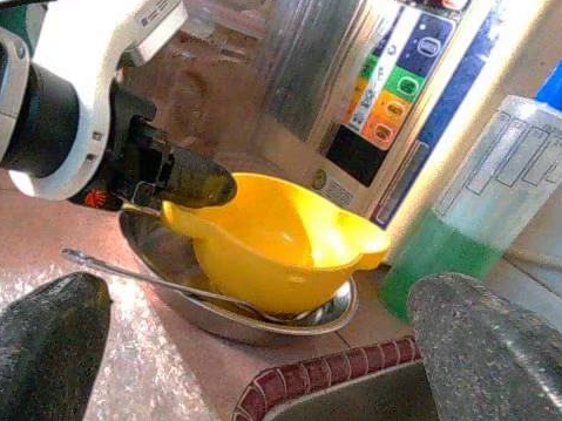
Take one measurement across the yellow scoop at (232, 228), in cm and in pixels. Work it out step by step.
Actual span ~ 11.2 cm
Endpoints: (168, 202), (350, 276)
Span in the image = sqrt((350 - 168)**2 + (276 - 202)**2) = 196 px
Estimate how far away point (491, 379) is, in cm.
7.1
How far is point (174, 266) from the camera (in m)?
0.31
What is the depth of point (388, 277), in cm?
37.6
